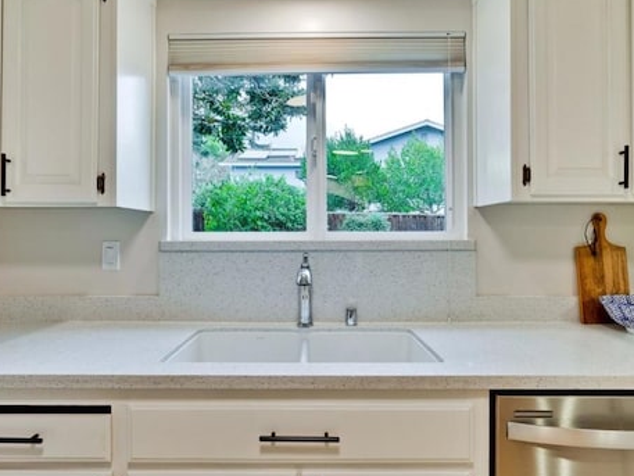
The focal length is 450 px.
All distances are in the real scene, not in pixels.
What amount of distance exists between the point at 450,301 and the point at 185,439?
1120 mm

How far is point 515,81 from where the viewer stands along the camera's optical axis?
1508 millimetres

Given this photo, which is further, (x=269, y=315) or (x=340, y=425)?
(x=269, y=315)

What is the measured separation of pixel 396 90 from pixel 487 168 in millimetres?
522

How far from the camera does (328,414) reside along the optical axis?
1.16 meters

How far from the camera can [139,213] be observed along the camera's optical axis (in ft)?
5.98

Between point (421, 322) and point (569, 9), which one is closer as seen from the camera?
point (569, 9)

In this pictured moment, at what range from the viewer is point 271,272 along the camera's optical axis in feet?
5.98

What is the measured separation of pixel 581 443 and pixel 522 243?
2.86 ft

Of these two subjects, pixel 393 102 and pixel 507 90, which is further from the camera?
pixel 393 102

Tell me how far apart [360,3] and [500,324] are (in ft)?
4.55

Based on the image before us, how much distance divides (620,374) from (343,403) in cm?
71

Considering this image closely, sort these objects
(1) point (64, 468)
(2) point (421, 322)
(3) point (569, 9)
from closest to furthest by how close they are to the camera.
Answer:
(1) point (64, 468) → (3) point (569, 9) → (2) point (421, 322)

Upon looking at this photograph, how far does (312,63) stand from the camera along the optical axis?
5.91ft

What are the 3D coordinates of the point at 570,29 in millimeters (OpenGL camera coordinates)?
(835, 685, -1497)

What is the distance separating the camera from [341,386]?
45.4 inches

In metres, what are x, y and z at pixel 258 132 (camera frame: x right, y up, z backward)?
(-0.25, 0.45, -1.93)

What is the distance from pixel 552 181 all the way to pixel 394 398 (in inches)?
35.5

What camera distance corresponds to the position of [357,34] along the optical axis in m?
1.81

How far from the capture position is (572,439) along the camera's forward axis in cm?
112

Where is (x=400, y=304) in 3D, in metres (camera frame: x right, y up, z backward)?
(0.33, -0.27, -1.82)

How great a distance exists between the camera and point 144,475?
1.16m

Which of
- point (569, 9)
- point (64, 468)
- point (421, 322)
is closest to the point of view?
point (64, 468)
